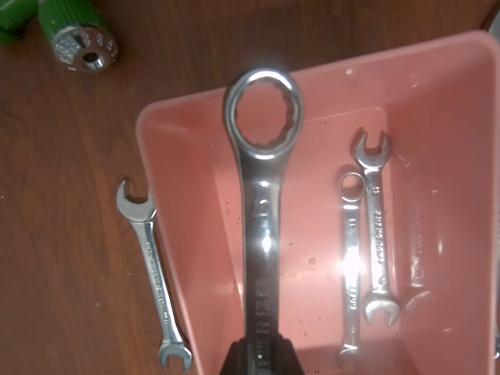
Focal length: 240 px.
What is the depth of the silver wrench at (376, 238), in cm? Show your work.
Actual size ≈ 12.5 cm
Opposite edges: (372, 154), (381, 310)
Size in the image = √((381 - 372)² + (310 - 154)²) = 156 px
Depth = focal length · actual size / size in the image = 240 · 12.5 / 156 = 19.2 cm
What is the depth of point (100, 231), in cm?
21.7
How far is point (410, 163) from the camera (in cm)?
17.0
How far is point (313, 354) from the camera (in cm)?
22.6
